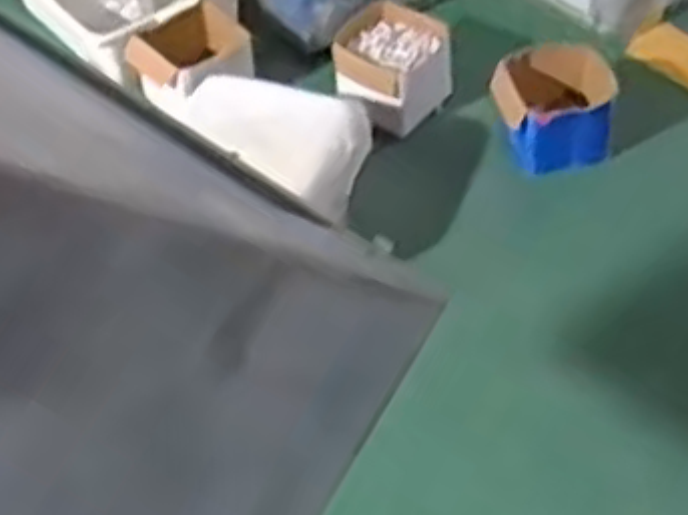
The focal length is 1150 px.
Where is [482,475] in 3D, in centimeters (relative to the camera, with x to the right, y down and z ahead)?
(15.3, 24.1, 125.9)

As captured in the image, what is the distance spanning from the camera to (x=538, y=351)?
5.209 feet

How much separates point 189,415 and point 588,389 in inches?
48.14

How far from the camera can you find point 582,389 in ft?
5.03

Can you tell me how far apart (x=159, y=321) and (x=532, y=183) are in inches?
52.52

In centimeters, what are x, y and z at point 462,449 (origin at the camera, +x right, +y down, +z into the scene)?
(13.3, 21.6, 128.1)

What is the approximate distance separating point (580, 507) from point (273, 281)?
3.118ft

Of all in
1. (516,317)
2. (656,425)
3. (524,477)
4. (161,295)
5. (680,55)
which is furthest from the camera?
(680,55)

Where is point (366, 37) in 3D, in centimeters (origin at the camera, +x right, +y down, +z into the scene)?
(3.3, -32.5, 169.6)

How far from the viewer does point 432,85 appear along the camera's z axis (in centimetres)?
172.3

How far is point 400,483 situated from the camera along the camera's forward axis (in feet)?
4.12

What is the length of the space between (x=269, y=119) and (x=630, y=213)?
0.53 m

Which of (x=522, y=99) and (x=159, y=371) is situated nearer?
(x=159, y=371)

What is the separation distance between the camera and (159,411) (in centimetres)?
36.2

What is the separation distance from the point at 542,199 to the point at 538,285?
0.12 metres

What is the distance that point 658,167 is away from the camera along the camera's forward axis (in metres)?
1.62

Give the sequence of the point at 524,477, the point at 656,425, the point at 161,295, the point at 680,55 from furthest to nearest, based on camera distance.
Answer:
1. the point at 680,55
2. the point at 656,425
3. the point at 524,477
4. the point at 161,295

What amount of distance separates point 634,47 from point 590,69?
21.6cm

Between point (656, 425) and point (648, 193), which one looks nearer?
point (656, 425)

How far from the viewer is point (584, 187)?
1624 millimetres

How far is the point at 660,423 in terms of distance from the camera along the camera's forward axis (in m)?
1.46

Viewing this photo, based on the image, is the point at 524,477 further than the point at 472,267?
No

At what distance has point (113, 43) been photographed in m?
1.71
